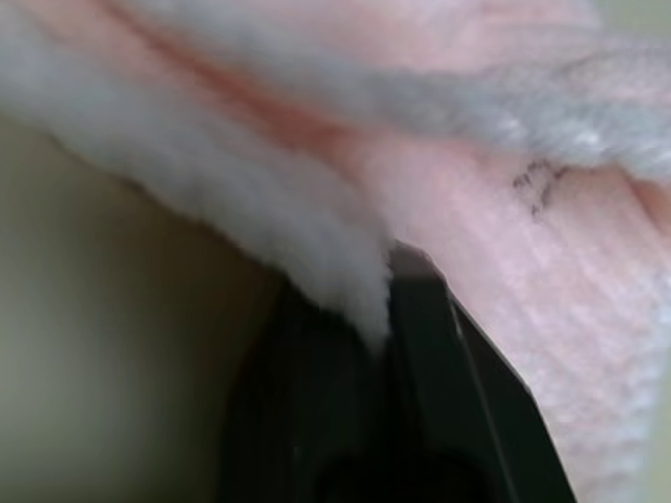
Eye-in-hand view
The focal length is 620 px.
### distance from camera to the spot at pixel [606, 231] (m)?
0.118

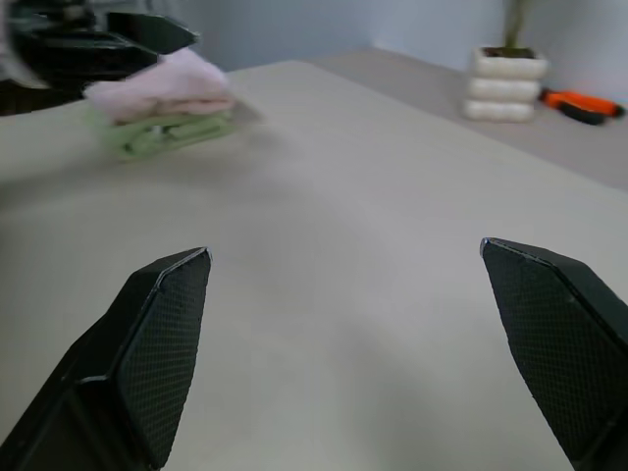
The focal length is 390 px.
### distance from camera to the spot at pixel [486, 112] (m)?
0.503

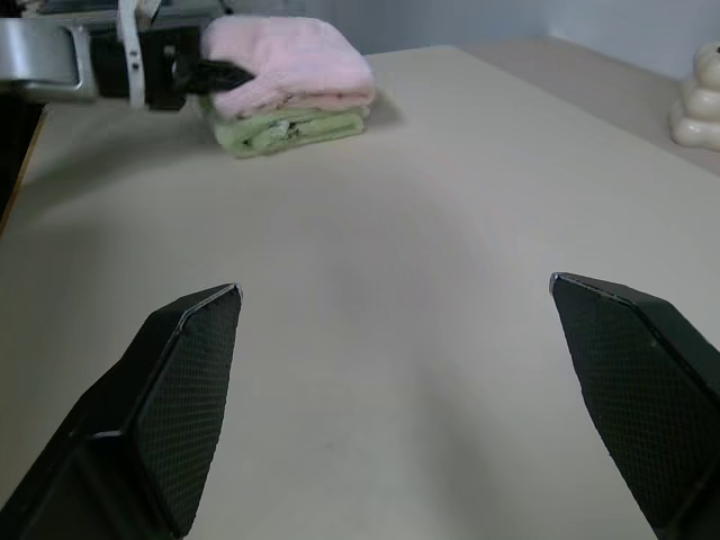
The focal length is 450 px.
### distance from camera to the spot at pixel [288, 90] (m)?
0.418

